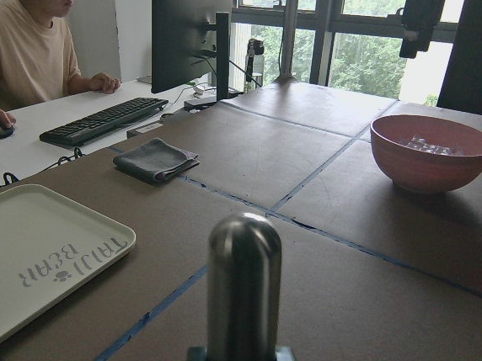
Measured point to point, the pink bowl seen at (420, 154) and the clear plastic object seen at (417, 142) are 15.7 cm apart.
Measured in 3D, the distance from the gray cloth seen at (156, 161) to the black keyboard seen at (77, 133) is 46.0 cm.
